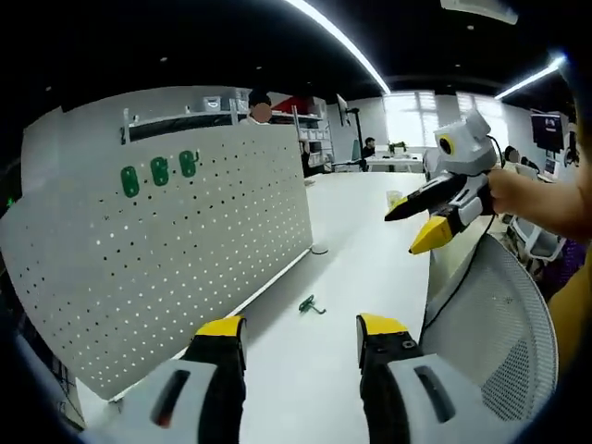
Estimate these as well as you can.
From the viewpoint of this photo, the white table at (x=370, y=240) is 23 inches away.
Comparing the upright white pegboard at (x=186, y=251) and point (x=356, y=179), the smaller distance from the camera belongs to the upright white pegboard at (x=186, y=251).
Of point (x=363, y=79) and the small green-grey hook at (x=311, y=304), the more distant from the viewpoint is point (x=363, y=79).
Point (x=250, y=151) is at a depth of 15 inches.
Seen from the camera, point (x=314, y=309) lies at a depth of 14 inches.
Point (x=417, y=174) has a depth from the camera of 60 inches.
